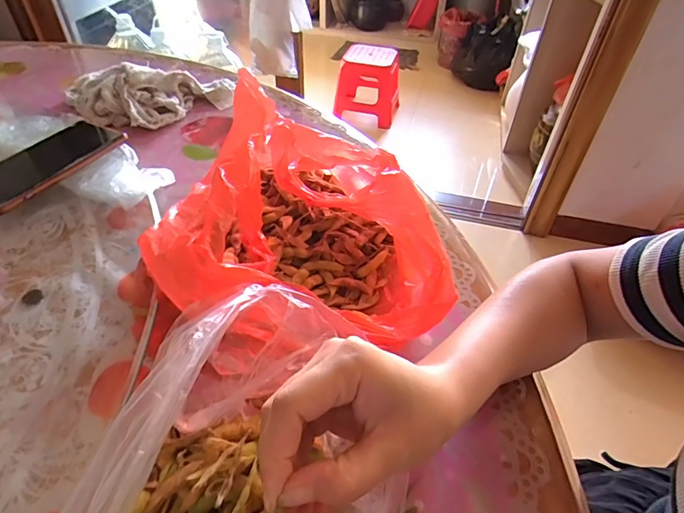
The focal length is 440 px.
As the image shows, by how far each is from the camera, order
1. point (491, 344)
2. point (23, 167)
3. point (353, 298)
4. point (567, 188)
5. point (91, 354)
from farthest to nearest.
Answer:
1. point (567, 188)
2. point (23, 167)
3. point (353, 298)
4. point (91, 354)
5. point (491, 344)

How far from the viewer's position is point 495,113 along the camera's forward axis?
219.7 centimetres

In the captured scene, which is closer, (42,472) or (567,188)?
(42,472)

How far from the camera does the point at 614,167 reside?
135.5 cm

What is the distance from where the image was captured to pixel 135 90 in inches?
23.10

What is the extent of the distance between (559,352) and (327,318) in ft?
0.612

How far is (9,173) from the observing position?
0.442 m

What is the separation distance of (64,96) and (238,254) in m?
0.462

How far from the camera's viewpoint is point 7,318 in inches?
14.20

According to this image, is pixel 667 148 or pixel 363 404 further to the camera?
pixel 667 148

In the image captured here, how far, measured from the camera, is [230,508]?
0.809 ft

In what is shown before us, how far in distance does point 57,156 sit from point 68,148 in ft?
0.048

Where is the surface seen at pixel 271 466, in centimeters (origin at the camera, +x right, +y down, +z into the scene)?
(-3.0, 9.1, 18.8)

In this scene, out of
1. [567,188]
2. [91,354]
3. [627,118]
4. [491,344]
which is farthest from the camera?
[567,188]

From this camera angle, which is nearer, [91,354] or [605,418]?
[91,354]

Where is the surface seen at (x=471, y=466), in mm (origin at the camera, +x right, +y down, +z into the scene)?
(89, 144, 299)

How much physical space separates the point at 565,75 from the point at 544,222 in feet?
1.789

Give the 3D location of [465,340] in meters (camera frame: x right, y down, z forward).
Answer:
(0.079, 0.054, 0.282)

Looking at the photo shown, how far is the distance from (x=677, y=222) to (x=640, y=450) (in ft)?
2.291

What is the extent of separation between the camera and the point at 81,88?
2.052ft

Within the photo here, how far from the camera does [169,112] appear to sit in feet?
1.957

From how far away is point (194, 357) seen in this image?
0.231 metres

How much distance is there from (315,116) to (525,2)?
2.046m
